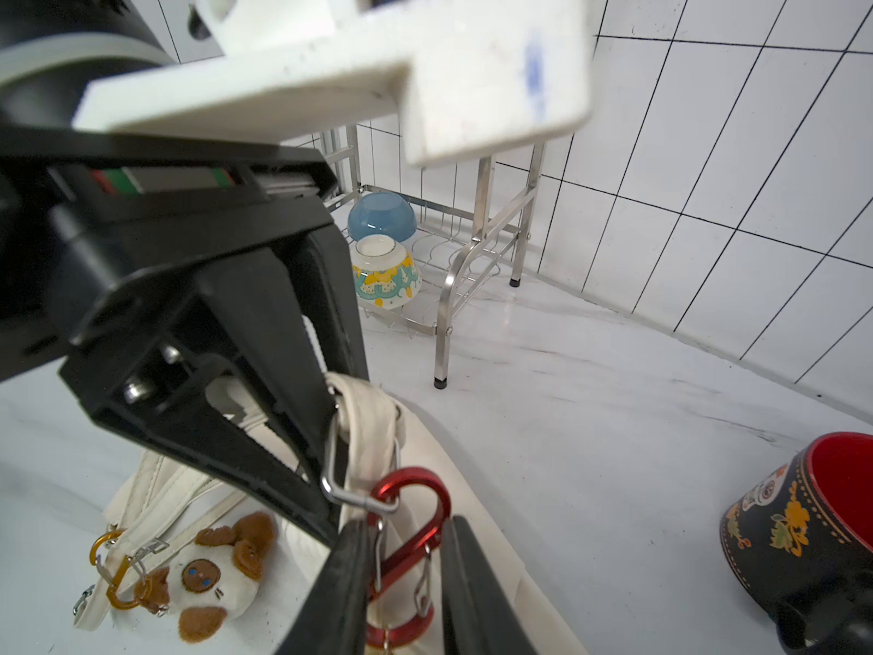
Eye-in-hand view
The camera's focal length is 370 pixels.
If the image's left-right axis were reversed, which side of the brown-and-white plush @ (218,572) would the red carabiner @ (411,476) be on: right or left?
Left

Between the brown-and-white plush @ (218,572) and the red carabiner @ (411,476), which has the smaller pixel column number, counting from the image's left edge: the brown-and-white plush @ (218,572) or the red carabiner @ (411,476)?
The brown-and-white plush

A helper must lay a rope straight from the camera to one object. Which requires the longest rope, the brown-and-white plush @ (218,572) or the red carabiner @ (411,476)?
The brown-and-white plush

